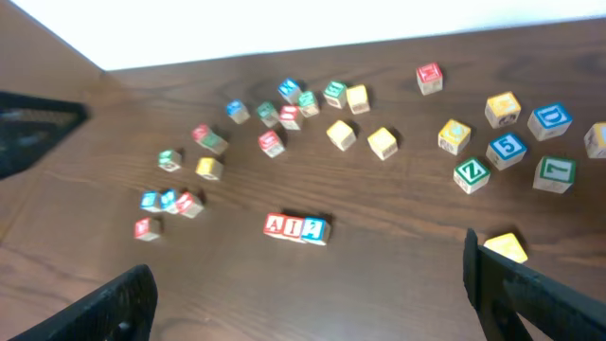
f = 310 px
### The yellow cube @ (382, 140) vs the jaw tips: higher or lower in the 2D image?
Higher

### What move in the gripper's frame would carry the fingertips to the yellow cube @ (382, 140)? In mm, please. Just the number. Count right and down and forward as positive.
+116, +76, +350

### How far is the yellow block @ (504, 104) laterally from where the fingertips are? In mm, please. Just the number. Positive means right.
+266

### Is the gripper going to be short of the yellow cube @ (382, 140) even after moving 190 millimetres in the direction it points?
Yes

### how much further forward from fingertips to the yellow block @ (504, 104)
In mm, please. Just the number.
329

